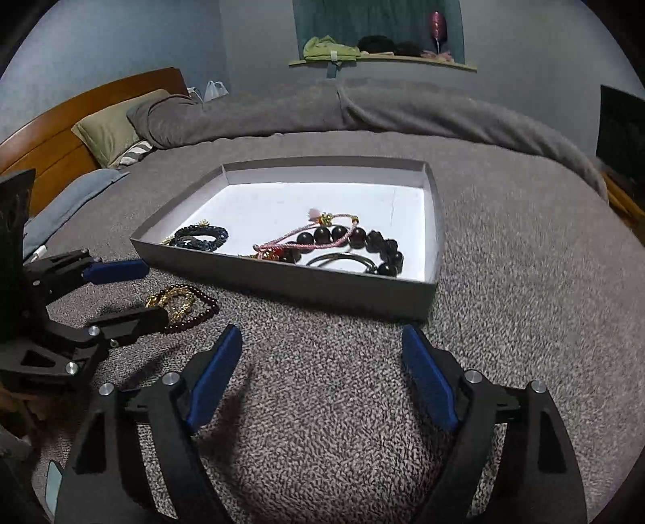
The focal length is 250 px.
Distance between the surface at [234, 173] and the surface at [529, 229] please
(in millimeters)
396 mm
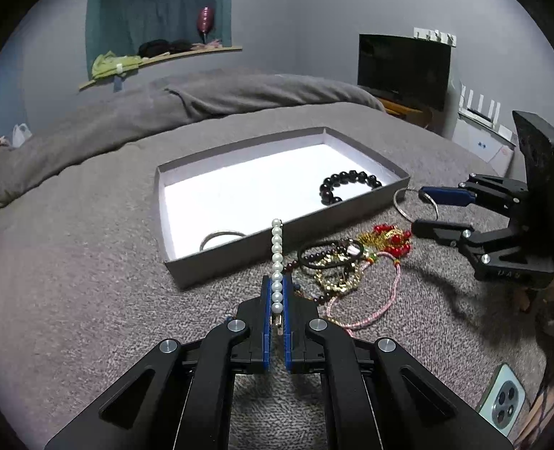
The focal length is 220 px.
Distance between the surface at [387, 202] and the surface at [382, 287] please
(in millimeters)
126 mm
